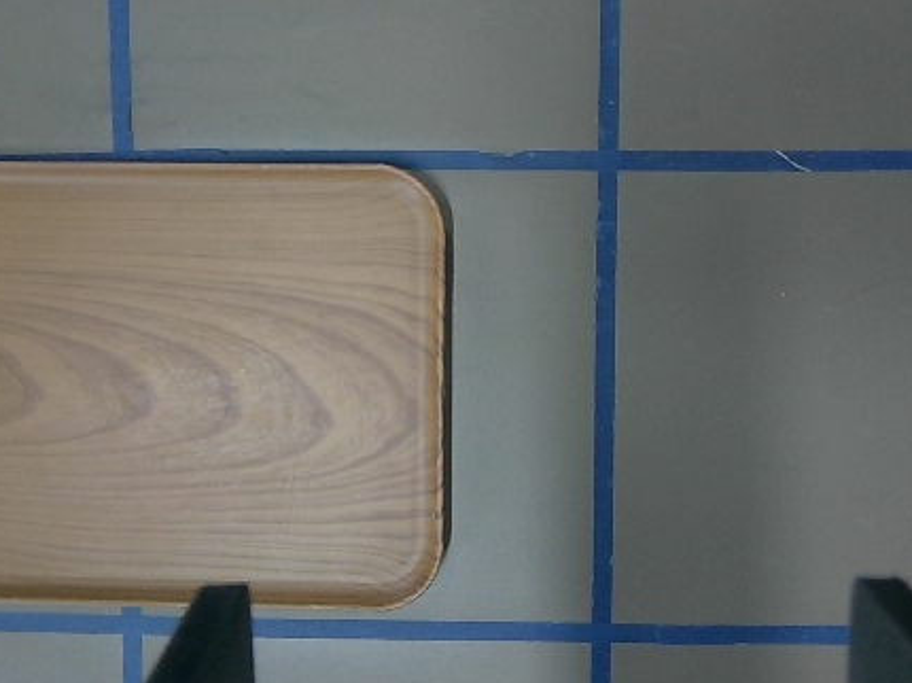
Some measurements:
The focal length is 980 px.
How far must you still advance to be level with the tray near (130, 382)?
About 338 millimetres.
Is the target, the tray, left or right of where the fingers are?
Left.
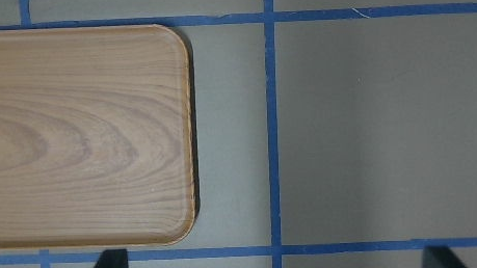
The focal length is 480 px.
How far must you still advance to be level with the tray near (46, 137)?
About 330 millimetres.
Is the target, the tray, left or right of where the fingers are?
Left.
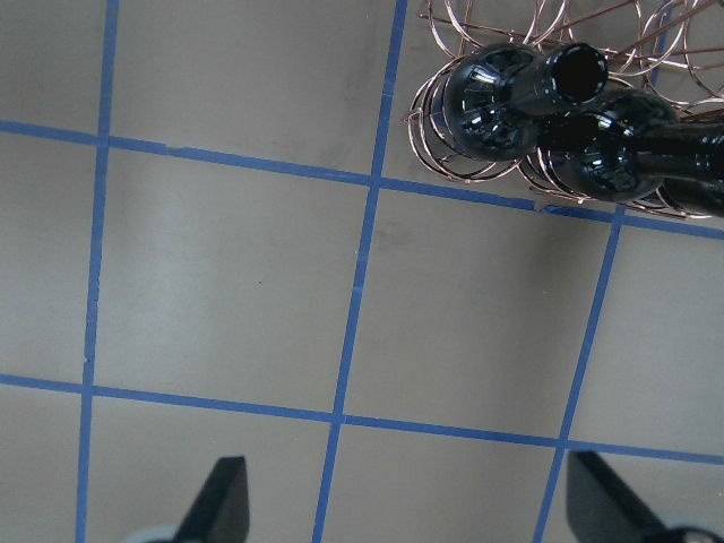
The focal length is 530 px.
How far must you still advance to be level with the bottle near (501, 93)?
About 154 millimetres.
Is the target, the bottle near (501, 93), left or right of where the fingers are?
Right.
